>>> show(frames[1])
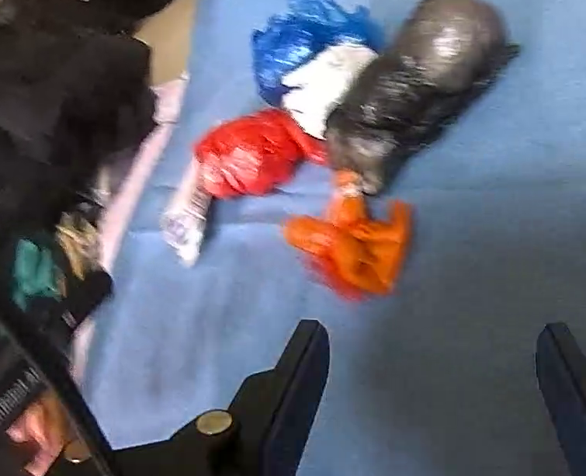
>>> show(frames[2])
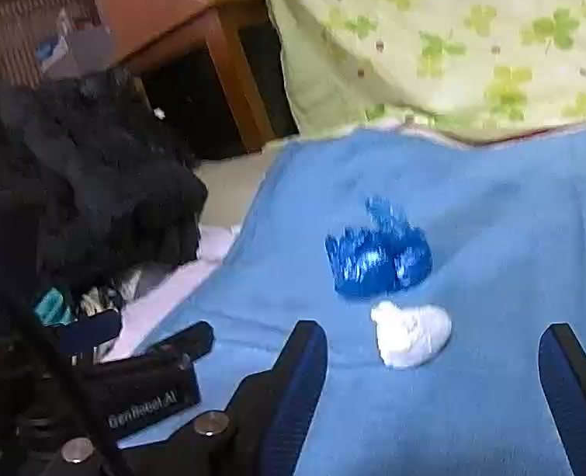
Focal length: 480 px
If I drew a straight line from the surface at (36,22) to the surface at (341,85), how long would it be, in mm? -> 4397
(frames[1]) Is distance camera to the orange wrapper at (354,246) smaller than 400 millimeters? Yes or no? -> yes
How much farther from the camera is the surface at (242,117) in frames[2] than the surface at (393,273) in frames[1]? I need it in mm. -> 953
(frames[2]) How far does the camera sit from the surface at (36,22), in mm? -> 4037
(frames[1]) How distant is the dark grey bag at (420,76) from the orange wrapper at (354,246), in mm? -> 87
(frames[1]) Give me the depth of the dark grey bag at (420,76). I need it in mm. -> 212
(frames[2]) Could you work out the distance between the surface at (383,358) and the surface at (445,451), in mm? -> 107
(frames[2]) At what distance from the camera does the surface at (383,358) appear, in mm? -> 368
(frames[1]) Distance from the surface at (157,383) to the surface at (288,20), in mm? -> 278
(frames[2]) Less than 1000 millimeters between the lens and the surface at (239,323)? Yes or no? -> yes
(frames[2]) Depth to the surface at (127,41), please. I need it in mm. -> 1216
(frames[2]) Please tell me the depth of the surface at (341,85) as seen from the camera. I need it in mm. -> 1167
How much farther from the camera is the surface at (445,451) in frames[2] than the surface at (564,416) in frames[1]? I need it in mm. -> 187
